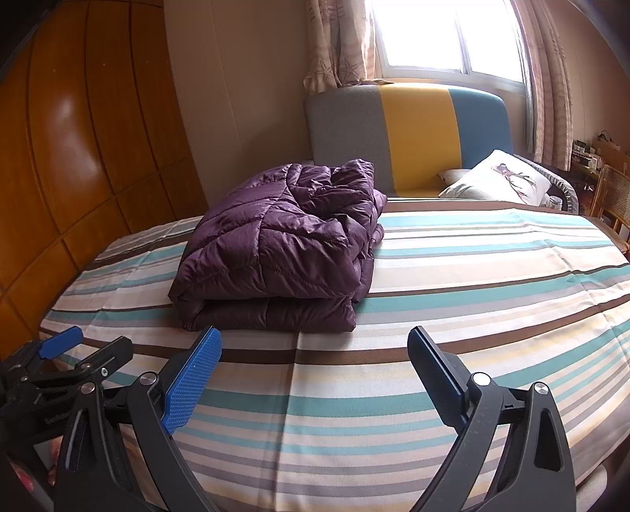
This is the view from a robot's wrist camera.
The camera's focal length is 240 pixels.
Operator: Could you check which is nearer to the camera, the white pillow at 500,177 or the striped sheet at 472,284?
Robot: The striped sheet.
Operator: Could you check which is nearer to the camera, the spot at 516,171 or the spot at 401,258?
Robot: The spot at 401,258.
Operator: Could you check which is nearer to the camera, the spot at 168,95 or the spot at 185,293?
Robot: The spot at 185,293.
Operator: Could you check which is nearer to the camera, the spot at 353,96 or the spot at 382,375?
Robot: The spot at 382,375.
